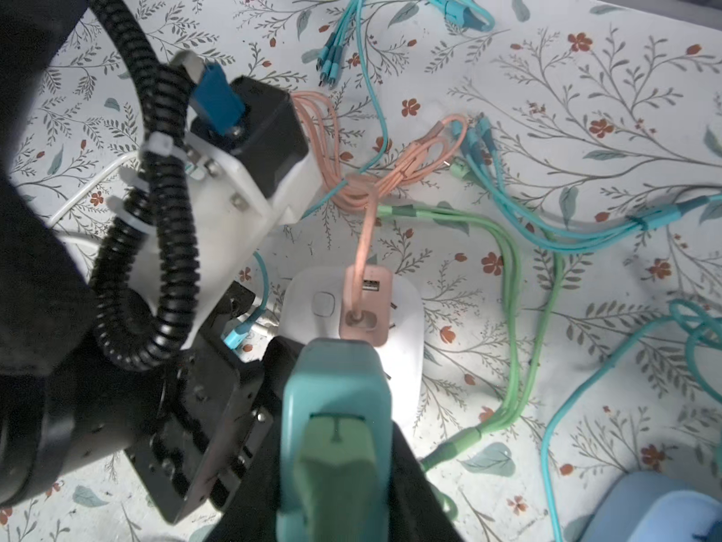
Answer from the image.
Q1. Work out whether the surface at (254, 59) or the teal plug seen at (336, 389) is the more distant one.
A1. The surface at (254, 59)

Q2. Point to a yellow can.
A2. I can't answer that: there isn't a yellow can in the photo.

Q3. Give the depth of the socket seen at (406, 319) relative to the camera.
A3. 20 centimetres

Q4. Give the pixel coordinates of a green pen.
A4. No green pen in view, so I can't say.

